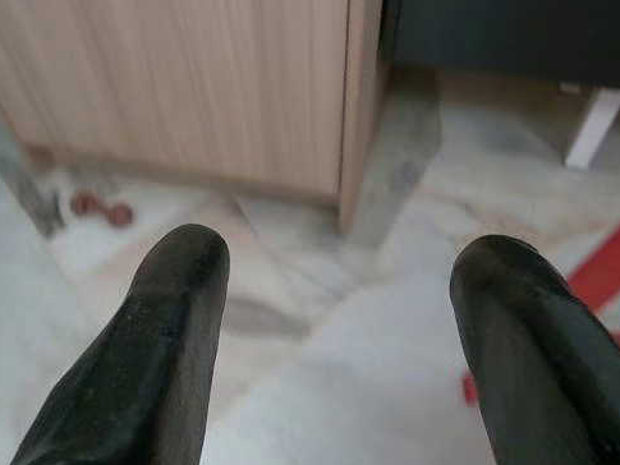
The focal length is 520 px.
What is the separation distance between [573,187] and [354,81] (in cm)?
51.7

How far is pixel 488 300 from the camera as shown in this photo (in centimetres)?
8.7

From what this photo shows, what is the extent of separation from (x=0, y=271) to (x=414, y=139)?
2.504ft

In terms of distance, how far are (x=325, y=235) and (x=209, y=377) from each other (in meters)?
0.762

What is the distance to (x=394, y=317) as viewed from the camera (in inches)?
29.74

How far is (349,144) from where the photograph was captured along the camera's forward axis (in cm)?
70.4

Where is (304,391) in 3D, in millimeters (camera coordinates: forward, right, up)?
(683, -7, -212)

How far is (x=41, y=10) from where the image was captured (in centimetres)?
66.0

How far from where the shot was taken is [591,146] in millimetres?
905

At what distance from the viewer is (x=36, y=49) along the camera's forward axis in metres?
0.711

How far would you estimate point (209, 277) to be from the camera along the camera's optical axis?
0.288ft

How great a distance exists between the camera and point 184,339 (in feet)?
0.223

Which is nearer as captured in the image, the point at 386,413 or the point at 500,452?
the point at 500,452

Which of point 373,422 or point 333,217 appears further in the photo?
point 333,217

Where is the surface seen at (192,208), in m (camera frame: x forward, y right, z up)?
(0.895, -0.204, 0.040)

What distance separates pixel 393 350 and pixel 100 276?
464mm

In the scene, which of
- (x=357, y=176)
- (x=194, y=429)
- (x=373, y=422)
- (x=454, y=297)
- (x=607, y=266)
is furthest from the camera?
(x=357, y=176)

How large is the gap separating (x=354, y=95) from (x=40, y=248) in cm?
57.3

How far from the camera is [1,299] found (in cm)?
78.4

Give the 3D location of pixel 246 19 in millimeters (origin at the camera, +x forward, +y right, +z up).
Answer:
(597, -74, 245)

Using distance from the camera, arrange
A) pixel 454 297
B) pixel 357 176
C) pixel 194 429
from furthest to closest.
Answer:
pixel 357 176
pixel 454 297
pixel 194 429

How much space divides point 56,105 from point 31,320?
1.076 feet

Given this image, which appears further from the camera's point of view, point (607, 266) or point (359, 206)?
point (359, 206)
